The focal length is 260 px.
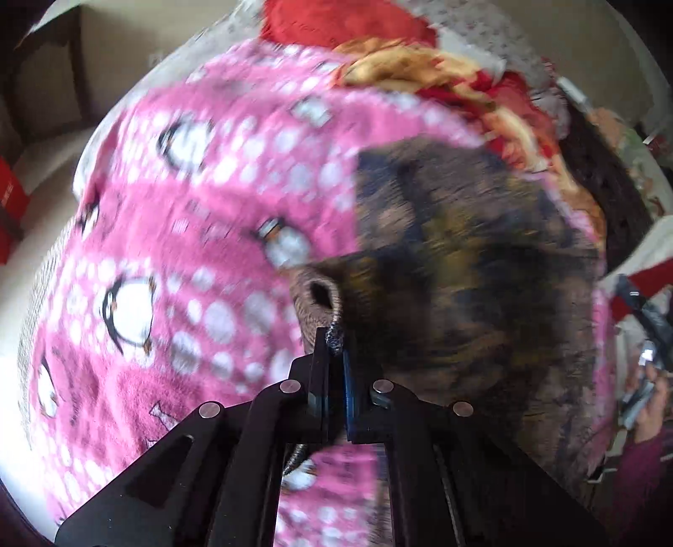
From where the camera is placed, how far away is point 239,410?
0.071 metres

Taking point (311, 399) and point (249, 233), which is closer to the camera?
point (311, 399)

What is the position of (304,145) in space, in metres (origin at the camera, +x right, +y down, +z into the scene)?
(-0.023, -0.102, 0.184)

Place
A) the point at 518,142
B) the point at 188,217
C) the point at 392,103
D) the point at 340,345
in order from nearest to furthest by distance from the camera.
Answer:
the point at 340,345
the point at 188,217
the point at 392,103
the point at 518,142

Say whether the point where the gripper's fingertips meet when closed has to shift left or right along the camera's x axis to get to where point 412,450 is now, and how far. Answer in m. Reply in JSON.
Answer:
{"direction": "right", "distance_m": 0.020}

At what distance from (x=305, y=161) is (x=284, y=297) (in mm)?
105

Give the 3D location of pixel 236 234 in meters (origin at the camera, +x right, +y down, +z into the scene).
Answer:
(-0.061, -0.026, 0.156)

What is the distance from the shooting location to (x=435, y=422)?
65mm

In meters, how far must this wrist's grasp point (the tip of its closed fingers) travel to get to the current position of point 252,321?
0.048

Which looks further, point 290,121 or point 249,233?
point 290,121

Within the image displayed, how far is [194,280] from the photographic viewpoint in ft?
0.439

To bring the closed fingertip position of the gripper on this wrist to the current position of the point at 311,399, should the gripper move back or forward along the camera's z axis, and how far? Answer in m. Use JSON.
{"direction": "back", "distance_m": 0.055}

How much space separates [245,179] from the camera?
17.3cm

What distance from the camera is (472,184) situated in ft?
0.638

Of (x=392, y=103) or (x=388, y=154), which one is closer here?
(x=388, y=154)

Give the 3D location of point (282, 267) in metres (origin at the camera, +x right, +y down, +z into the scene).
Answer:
(-0.031, -0.005, 0.160)

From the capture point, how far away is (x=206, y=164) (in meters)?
0.172

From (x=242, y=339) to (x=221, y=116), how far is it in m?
0.177

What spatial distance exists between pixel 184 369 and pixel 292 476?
0.091m

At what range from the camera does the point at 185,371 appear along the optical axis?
11.8 cm

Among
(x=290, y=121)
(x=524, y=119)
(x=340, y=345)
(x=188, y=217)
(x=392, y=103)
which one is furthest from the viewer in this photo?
(x=524, y=119)

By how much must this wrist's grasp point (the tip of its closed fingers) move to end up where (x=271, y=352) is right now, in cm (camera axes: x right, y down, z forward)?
(-3.5, 1.0, 1.1)

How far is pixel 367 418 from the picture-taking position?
0.069 meters

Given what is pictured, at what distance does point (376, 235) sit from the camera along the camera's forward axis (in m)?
0.176

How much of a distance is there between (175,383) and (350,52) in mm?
554

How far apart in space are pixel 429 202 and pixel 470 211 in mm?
41
